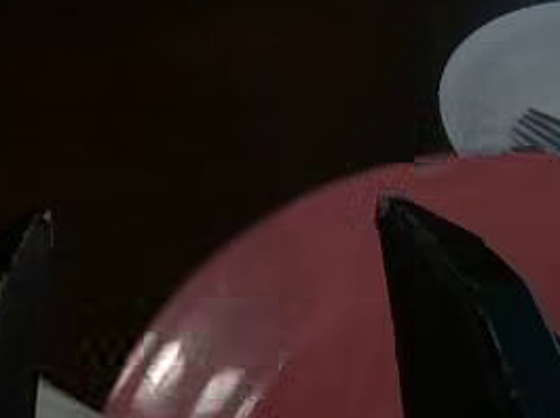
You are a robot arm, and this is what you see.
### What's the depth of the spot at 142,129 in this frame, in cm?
38.0 centimetres.

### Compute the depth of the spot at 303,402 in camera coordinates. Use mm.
213 millimetres.

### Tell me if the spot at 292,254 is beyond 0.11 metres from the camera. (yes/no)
Yes.

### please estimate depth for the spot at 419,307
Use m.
0.100 metres.

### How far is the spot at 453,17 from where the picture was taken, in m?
0.442 metres.

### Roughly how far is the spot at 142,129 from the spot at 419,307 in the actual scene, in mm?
294 millimetres.

